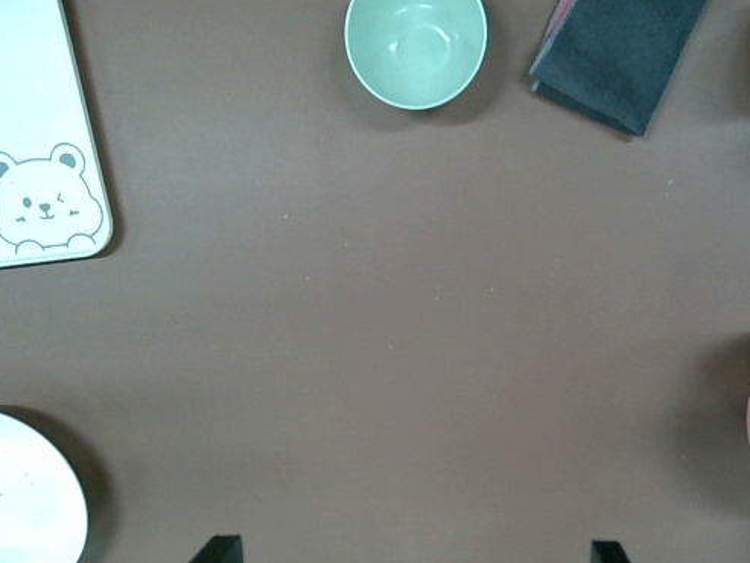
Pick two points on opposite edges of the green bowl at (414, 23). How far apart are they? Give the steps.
Actual size ≈ 12.4 cm
Edges: (346, 40), (486, 40)
Size in the image = 486 − 346 = 140 px
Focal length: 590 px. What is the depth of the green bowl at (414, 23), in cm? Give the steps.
Depth = focal length × actual size / size in the image = 590 × 12.4 / 140 = 52.3 cm
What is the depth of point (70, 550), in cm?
64.2
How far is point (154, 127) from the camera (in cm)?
57.5
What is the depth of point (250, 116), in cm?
56.8
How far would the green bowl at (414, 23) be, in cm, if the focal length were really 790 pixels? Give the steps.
Depth = focal length × actual size / size in the image = 790 × 12.4 / 140 = 70.0 cm
